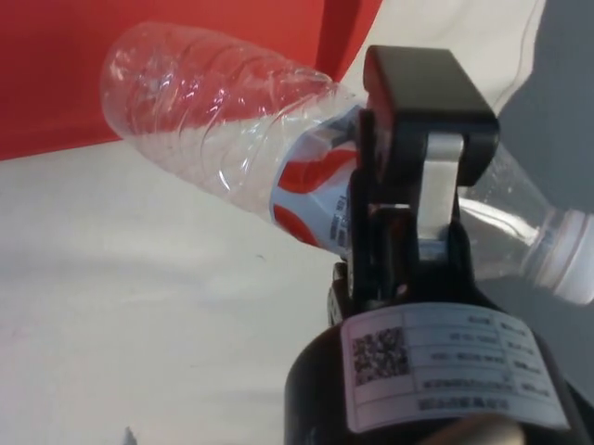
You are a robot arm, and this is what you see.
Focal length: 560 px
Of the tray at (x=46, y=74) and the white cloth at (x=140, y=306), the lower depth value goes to the tray.
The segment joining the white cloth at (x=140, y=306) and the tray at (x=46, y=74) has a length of 24 centimetres.
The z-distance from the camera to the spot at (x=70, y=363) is 53 centimetres.
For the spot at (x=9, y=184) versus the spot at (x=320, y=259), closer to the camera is the spot at (x=9, y=184).
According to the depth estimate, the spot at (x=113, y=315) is 52 centimetres from the camera.
